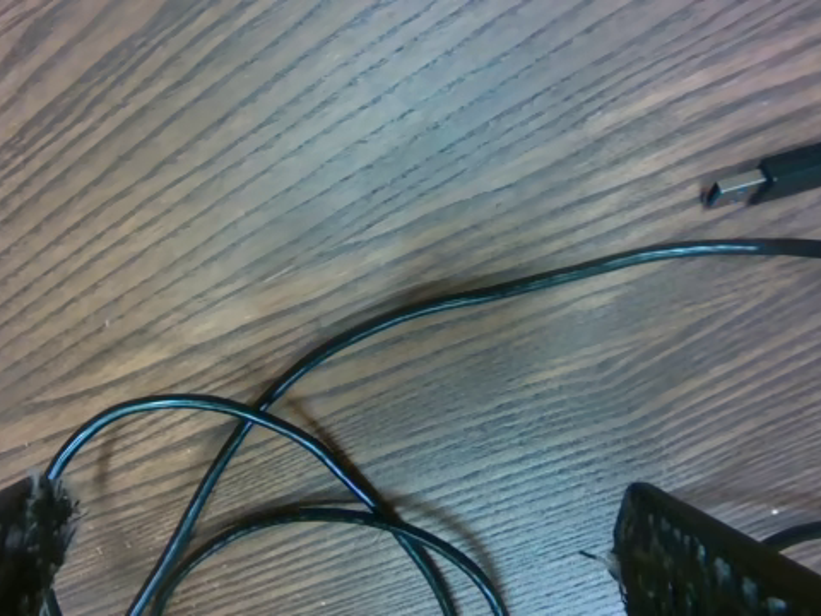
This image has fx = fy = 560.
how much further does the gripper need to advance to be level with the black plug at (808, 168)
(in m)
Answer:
0.094 meters
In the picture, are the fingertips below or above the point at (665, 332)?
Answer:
below
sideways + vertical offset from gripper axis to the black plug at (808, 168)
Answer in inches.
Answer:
5.3 inches right and 1.6 inches up
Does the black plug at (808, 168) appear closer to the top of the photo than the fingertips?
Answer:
yes
